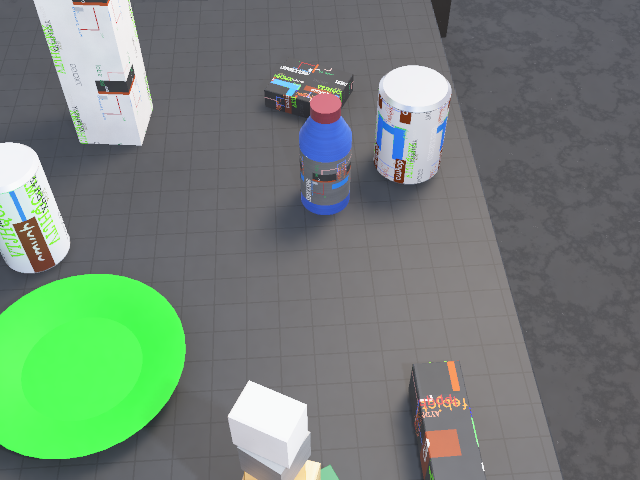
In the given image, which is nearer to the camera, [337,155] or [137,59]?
[337,155]

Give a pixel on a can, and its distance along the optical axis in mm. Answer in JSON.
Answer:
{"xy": [411, 124], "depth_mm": 772}

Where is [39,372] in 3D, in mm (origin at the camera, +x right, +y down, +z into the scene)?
(-251, 119, 688)

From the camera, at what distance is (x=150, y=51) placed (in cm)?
99.9

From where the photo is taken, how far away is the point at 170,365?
2.230ft

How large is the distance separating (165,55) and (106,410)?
0.51m

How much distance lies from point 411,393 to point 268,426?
23.8 cm

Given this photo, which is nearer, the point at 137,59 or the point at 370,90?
the point at 137,59

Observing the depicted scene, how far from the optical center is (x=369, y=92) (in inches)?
37.19

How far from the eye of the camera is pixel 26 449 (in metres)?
0.63

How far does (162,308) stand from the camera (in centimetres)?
71.7

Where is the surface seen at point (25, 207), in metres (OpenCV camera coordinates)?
(-0.267, -0.029, 0.697)

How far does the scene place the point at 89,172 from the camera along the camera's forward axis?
0.86 meters

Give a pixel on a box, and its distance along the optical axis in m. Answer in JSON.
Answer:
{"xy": [304, 85], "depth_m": 0.912}

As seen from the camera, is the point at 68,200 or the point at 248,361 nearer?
the point at 248,361

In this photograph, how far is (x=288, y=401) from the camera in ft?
1.52

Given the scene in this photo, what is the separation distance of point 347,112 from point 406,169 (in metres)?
0.14

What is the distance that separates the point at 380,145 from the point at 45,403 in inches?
16.42

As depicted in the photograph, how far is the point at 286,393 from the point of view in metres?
0.68
